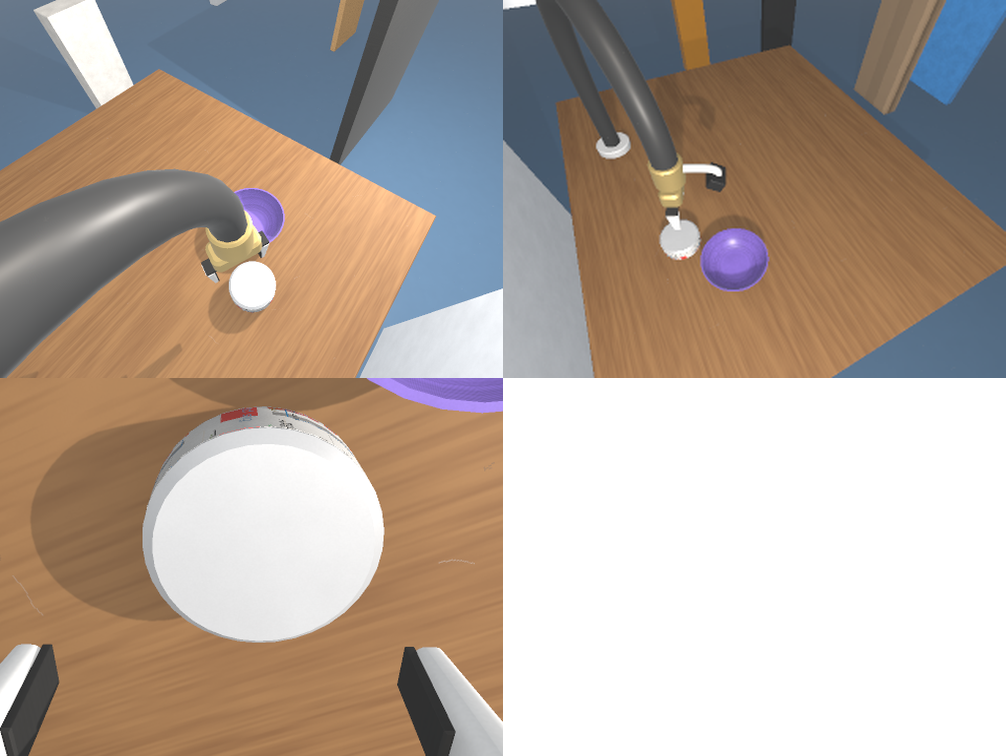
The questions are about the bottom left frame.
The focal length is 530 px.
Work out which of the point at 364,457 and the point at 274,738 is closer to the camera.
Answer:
The point at 364,457
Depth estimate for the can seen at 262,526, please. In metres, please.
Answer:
0.180 meters
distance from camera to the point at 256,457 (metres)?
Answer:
0.167 meters
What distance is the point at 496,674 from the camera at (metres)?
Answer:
0.263 meters
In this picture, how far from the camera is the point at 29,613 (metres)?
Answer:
0.236 meters
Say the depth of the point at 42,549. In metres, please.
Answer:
0.220 meters
